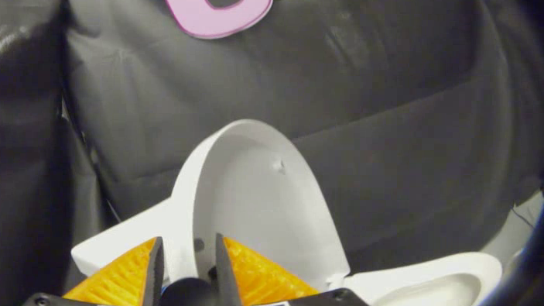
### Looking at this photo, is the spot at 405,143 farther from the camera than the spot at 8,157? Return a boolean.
true

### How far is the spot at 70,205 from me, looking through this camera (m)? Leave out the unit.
0.409

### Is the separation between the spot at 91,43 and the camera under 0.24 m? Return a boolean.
false

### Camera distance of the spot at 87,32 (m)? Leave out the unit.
0.503

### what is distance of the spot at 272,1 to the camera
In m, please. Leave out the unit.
0.510

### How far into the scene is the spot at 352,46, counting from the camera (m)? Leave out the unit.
0.544

